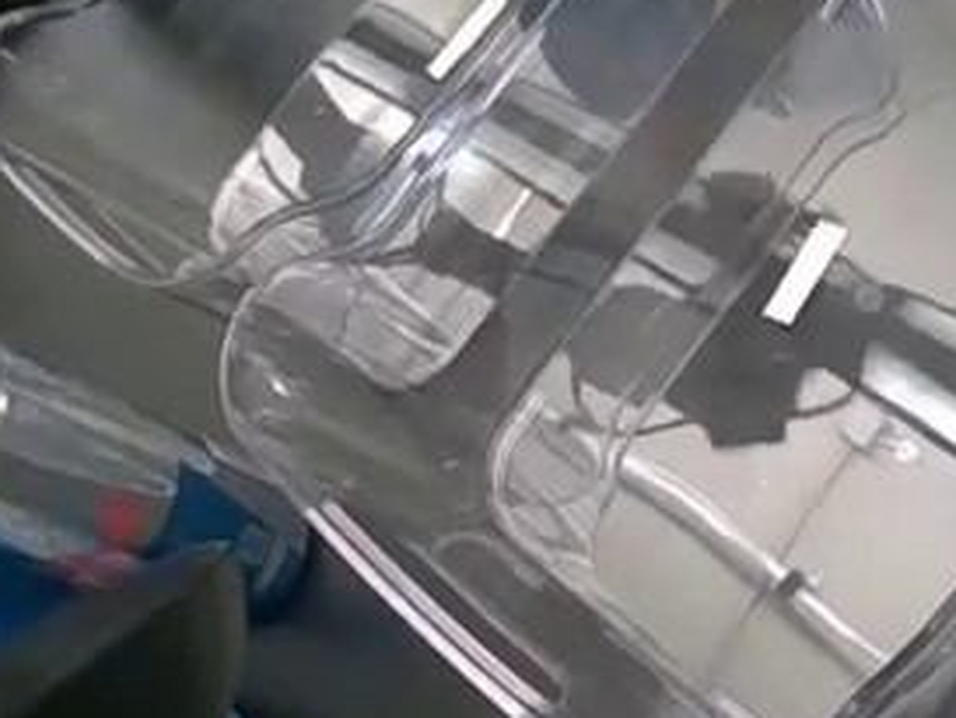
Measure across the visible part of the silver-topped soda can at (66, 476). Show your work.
Physical span ≈ 4.5 cm
Edges: (41, 559), (92, 395)
Span in pixels = sqrt((92 - 41)^2 + (559 - 395)^2) = 172 px
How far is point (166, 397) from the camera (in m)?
0.437
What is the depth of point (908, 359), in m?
0.311
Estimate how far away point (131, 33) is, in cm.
41.0
